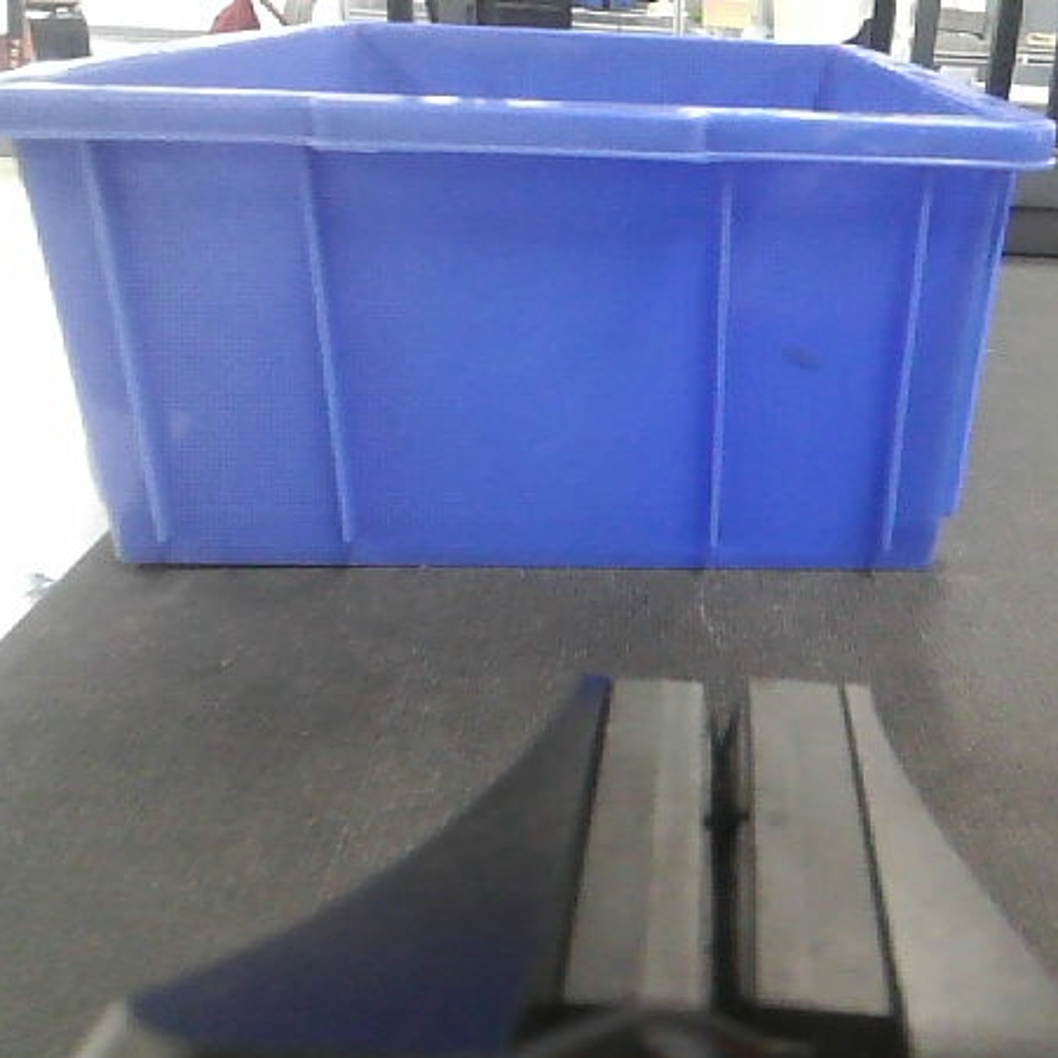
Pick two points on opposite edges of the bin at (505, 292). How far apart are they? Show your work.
Physical size ≈ 31.5 cm
Edge pixels: (53, 290), (994, 296)
Size in pixels = √((994 − 53)² + (296 − 290)²) = 941 px
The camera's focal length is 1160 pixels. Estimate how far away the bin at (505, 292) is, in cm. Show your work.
Distance = focal length × physical size / size in pixels = 1160 × 31.5 / 941 = 38.8 cm
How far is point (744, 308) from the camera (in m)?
0.40
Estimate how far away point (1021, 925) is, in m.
0.28
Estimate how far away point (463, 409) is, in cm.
41.1
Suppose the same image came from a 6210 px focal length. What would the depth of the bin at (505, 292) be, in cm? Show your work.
Distance = focal length × physical size / size in pixels = 6210 × 31.5 / 941 = 207.9 cm
